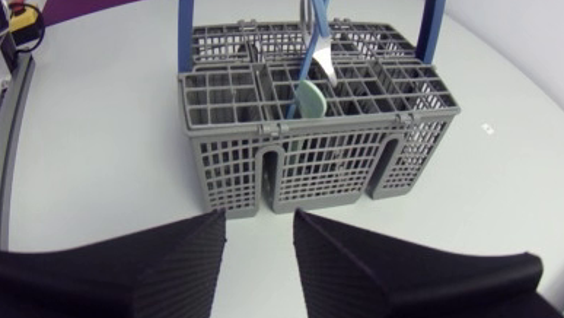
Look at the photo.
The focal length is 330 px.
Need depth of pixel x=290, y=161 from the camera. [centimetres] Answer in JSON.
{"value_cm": 25}

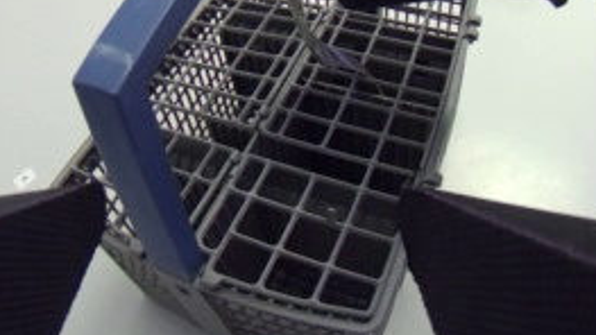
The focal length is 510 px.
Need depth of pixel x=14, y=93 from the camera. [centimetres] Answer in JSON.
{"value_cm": 43}

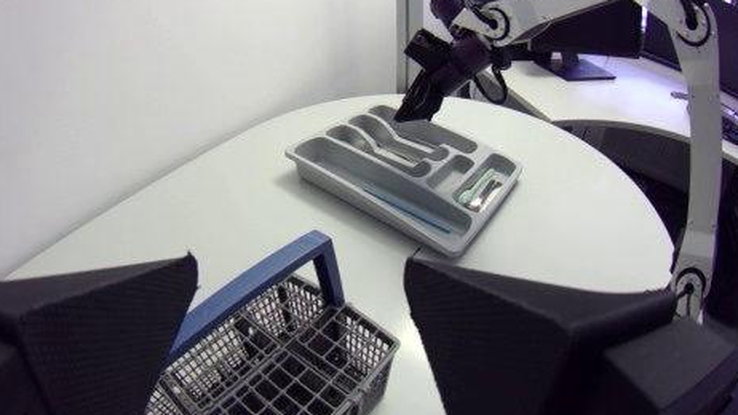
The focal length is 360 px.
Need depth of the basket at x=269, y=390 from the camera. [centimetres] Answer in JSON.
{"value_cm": 26}

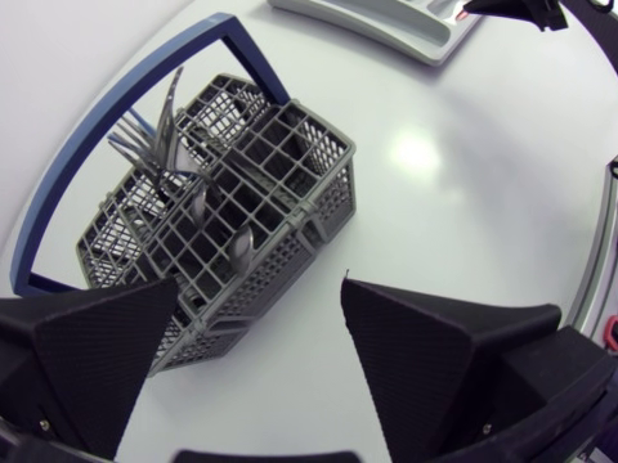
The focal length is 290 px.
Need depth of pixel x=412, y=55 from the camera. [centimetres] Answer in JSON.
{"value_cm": 32}

